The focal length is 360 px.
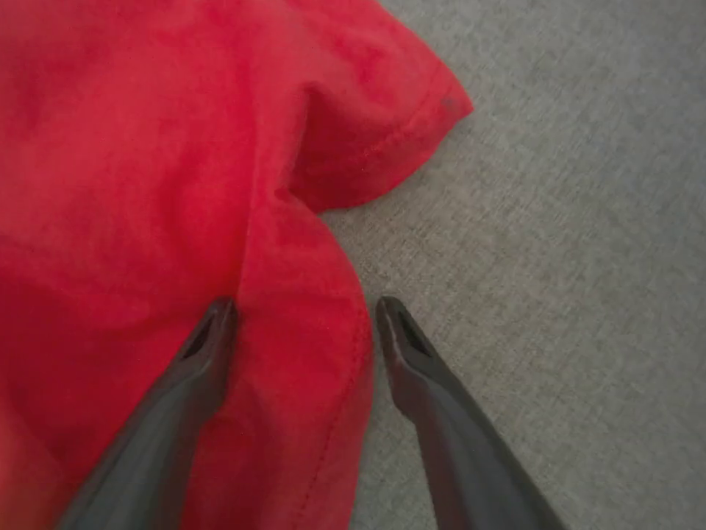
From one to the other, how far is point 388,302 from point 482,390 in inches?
1.55

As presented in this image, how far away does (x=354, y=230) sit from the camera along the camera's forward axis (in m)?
0.11

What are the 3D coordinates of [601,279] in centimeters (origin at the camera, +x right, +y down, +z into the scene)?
(8.0, 0.5, 12.4)

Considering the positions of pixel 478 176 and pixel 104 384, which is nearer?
pixel 104 384

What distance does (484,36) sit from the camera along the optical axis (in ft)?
0.45

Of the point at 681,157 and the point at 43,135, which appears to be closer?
the point at 43,135

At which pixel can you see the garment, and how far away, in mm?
[72, 147], 99 mm

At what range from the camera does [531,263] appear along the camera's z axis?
12.0 centimetres

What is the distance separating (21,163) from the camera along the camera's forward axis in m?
0.10

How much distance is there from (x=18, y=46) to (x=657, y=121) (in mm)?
222

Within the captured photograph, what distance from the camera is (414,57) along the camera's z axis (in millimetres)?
114

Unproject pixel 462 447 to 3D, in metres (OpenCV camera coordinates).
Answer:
(0.019, 0.032, 0.066)

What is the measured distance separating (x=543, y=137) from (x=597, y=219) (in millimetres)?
33

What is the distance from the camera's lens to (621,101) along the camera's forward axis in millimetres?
140

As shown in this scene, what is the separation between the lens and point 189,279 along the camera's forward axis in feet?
0.33

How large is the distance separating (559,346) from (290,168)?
97mm

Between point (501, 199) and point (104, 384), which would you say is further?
point (501, 199)

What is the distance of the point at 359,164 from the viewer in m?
0.11

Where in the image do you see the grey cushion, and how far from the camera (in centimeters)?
(588,294), 12.2 centimeters
